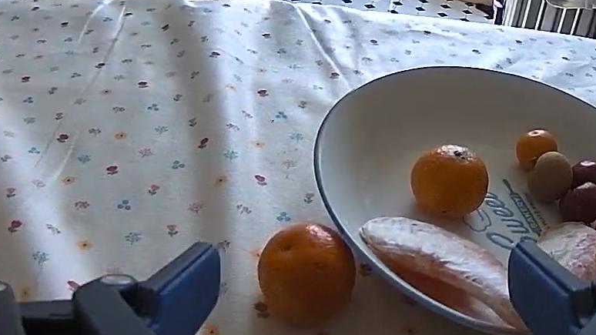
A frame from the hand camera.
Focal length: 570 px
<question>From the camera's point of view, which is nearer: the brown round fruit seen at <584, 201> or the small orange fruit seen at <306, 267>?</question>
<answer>From the camera's viewpoint, the closer of the brown round fruit seen at <584, 201> and the small orange fruit seen at <306, 267> is the small orange fruit.</answer>
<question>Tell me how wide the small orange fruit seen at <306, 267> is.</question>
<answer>For the small orange fruit seen at <306, 267>, the width is 4.0 cm.</answer>
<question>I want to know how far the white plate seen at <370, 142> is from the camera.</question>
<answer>In this image, the depth of the white plate seen at <370, 142> is roughly 31.4 cm.</answer>
